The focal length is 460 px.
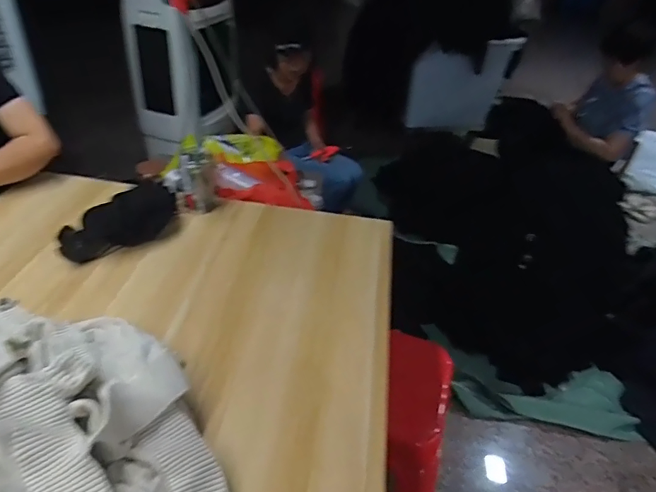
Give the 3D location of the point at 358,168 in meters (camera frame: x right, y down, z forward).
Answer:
(0.134, -0.350, 2.099)

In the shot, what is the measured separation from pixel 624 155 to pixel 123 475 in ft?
8.520

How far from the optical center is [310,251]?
1.077m

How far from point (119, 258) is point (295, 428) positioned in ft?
1.779

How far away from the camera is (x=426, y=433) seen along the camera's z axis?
3.369 ft

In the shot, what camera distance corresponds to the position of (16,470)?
52.1 centimetres

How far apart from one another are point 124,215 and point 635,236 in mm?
2526

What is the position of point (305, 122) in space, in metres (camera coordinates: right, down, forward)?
(-0.108, -0.588, 2.212)

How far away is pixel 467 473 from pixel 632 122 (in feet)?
5.813

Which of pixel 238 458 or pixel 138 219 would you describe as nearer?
pixel 238 458

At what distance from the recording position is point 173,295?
93.3 centimetres

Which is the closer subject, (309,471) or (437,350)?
(309,471)

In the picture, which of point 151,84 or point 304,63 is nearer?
point 304,63

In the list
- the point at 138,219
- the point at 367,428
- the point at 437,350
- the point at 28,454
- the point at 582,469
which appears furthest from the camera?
the point at 582,469

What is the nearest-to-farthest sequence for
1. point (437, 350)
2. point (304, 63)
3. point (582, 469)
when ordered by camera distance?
point (437, 350), point (582, 469), point (304, 63)

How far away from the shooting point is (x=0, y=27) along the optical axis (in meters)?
1.740

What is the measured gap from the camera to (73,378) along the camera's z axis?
0.623m

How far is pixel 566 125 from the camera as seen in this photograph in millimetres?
2143

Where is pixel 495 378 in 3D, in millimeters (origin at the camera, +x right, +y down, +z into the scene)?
(639, 506, 1782)

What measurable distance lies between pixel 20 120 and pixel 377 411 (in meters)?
1.085

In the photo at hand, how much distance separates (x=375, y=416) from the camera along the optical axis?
771 mm

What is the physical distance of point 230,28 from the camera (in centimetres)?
220.3

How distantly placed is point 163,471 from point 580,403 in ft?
5.291
